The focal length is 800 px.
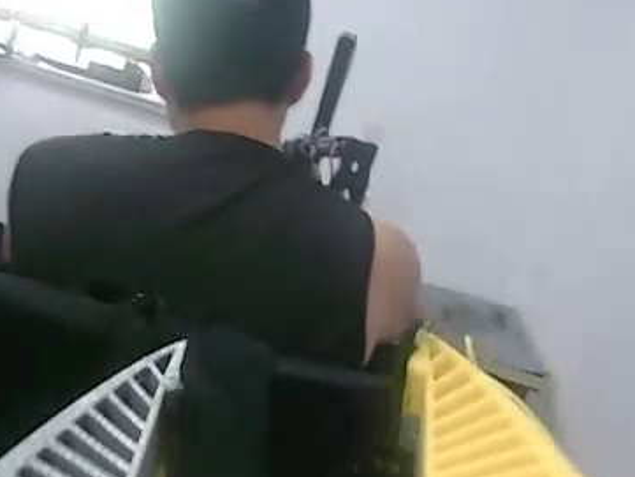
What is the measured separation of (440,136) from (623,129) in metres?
0.48

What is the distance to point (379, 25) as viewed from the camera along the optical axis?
229.0 cm

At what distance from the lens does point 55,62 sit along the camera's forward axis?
8.330 ft

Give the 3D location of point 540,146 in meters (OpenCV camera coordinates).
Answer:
(0.617, -0.254, 2.230)

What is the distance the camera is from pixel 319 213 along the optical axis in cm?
80.6

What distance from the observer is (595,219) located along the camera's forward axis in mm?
2078

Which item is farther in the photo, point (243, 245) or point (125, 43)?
point (125, 43)

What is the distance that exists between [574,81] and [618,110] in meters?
0.15

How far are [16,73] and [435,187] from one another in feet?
4.58

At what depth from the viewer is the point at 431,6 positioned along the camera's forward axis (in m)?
2.26

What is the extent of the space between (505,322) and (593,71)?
0.73m

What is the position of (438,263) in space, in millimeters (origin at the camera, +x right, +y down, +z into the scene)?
(347, 70, 2301)

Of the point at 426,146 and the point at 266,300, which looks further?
the point at 426,146

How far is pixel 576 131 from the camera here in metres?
2.21

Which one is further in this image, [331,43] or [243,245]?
[331,43]

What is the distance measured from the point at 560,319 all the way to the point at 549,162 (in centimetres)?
43.6

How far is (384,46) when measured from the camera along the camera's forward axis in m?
2.29

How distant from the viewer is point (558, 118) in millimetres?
2218

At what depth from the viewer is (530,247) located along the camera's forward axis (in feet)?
7.38

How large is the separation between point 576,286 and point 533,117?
1.597 feet

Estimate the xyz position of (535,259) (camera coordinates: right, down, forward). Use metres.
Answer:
(0.605, 0.058, 2.250)
